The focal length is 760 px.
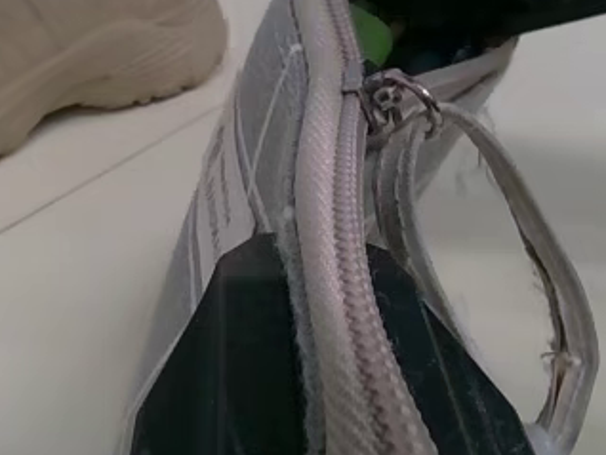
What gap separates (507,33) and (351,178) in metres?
0.08

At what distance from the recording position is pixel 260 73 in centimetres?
12.1

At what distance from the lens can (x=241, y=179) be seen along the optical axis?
4.49 inches

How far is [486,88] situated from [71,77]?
0.775ft

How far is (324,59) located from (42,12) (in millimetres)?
258

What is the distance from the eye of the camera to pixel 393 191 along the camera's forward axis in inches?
4.13

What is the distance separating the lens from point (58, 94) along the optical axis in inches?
13.31

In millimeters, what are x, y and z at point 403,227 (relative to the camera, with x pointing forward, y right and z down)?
(105, 13, 0)

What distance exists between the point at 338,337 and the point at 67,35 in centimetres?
29.9

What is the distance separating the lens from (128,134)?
0.35 meters

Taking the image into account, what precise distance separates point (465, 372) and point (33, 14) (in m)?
0.30

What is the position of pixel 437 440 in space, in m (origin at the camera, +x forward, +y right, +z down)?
(0.061, 0.010, 0.017)

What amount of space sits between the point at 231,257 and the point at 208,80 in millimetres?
335

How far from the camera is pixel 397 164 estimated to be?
10.3cm

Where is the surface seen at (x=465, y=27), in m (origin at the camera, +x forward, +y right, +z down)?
(0.148, 0.031, -0.039)

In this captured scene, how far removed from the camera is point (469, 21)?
0.15 metres

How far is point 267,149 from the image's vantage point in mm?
105

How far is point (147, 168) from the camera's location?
1.046ft
